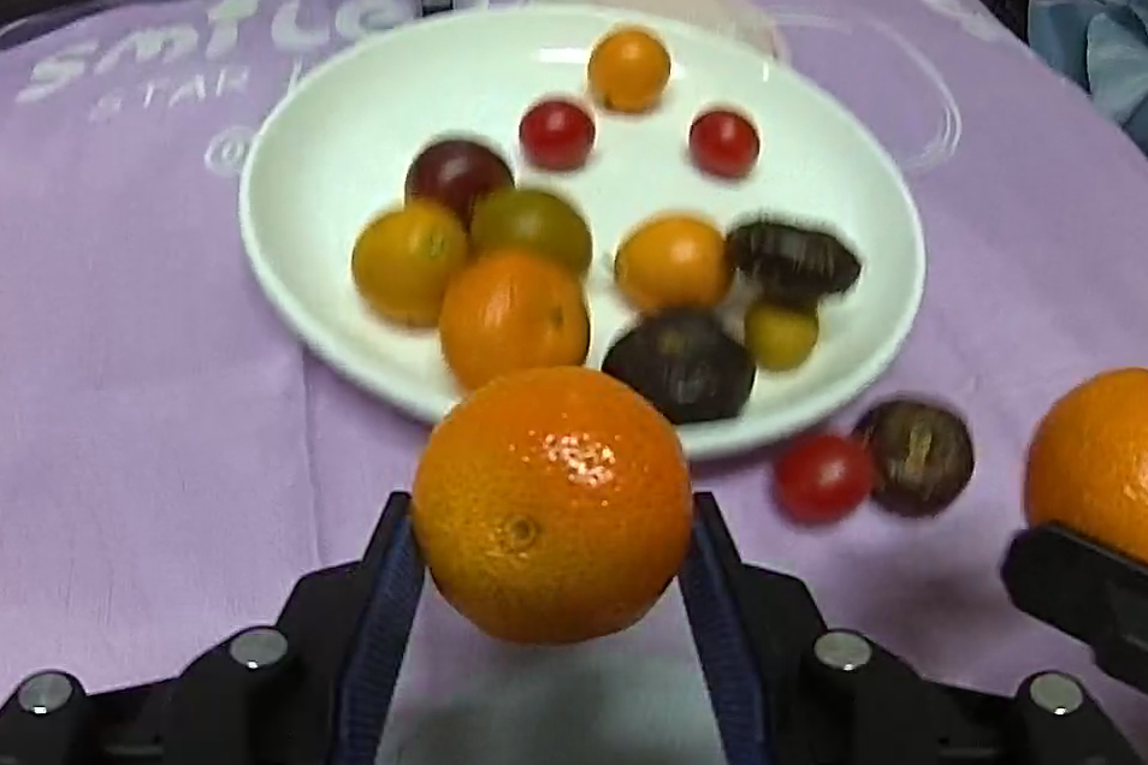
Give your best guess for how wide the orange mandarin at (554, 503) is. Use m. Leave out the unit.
0.042
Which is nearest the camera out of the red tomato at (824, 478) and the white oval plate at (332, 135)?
red tomato
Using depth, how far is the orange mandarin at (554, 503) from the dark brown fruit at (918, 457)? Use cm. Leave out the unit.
15.8
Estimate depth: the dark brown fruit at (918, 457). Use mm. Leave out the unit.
206
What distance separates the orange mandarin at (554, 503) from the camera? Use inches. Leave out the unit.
3.9
